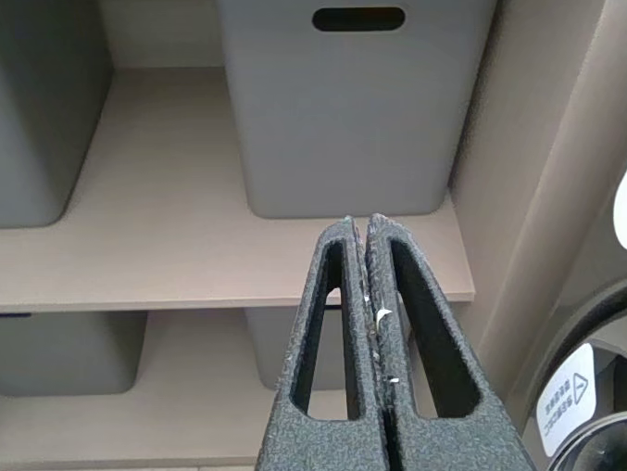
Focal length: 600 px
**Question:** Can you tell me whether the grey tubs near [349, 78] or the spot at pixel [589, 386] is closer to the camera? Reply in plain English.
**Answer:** The spot at pixel [589, 386] is in front.

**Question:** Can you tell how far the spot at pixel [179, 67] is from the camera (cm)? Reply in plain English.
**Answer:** 92.5cm or so.

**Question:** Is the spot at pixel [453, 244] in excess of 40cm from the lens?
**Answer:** Yes.

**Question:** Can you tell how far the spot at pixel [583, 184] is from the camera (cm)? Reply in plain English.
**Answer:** 44.7cm.

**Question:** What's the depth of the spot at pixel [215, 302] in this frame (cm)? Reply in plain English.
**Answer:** Approximately 63.5cm.

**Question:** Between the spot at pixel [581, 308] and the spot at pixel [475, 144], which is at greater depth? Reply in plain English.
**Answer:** Farther: the spot at pixel [475, 144]

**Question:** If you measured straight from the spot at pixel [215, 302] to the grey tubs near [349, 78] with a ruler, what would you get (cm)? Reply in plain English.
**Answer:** 26.9cm

